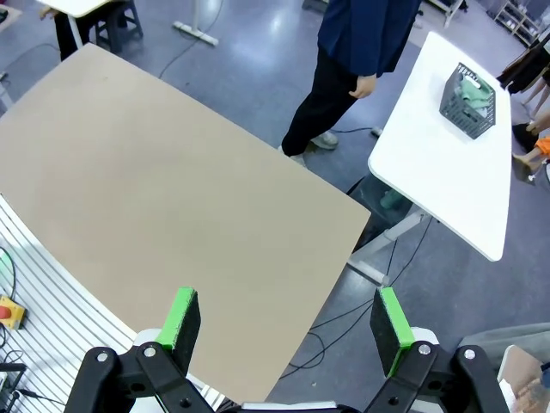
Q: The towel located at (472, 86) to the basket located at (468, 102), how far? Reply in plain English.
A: The real-world distance between the towel located at (472, 86) and the basket located at (468, 102) is approximately 14.3 centimetres.
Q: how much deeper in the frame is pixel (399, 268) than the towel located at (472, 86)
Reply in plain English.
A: Along the optical axis, pixel (399, 268) lies beyond the towel located at (472, 86) by 72.4 centimetres.
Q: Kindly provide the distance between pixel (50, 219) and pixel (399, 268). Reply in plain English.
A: The real-world distance between pixel (50, 219) and pixel (399, 268) is approximately 175.7 centimetres.
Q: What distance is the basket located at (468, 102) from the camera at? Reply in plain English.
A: The scene depth at the basket located at (468, 102) is 98.6 centimetres.
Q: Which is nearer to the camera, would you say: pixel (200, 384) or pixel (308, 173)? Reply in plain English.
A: Between pixel (200, 384) and pixel (308, 173), the lens is nearest to pixel (200, 384).
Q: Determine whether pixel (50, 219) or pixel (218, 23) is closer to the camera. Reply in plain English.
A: The nearer to the camera, of pixel (50, 219) and pixel (218, 23), is pixel (50, 219).
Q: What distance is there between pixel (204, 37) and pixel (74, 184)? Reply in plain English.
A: distance from pixel (204, 37) to pixel (74, 184) is roughly 201.6 centimetres
